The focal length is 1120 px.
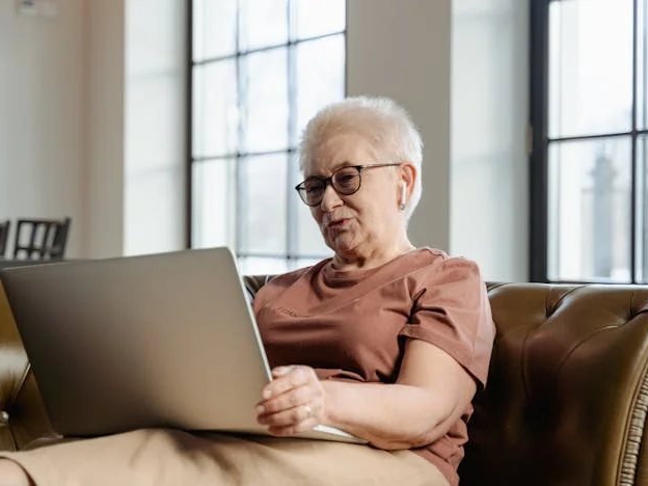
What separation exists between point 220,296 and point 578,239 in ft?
9.04

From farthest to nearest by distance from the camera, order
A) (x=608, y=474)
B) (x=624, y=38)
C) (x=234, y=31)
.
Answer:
(x=234, y=31), (x=624, y=38), (x=608, y=474)

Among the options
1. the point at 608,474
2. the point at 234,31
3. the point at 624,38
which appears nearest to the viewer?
the point at 608,474

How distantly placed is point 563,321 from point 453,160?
2.27m

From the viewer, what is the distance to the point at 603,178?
3.92 metres

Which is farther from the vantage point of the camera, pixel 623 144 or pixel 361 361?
pixel 623 144

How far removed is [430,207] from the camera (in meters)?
4.14

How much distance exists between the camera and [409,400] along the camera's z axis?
64.0 inches

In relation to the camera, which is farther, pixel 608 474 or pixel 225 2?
pixel 225 2

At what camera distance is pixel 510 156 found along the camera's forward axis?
4.14 meters

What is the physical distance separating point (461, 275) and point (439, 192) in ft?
7.43

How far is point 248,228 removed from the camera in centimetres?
587

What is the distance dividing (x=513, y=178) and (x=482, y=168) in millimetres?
135

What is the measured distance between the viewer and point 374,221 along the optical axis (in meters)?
1.98

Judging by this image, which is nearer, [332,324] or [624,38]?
[332,324]

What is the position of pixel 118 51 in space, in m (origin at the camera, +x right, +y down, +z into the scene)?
(-1.17, -1.10, 6.44)

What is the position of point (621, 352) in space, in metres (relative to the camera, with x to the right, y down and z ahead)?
(0.44, 0.16, 1.66)

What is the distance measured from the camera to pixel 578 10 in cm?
399

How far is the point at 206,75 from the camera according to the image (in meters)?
6.24

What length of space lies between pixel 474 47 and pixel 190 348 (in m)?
2.82

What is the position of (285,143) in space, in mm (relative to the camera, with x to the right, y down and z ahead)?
(-192, -489, 5537)

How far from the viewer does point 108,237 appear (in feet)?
21.4

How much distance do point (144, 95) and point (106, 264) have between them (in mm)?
4916
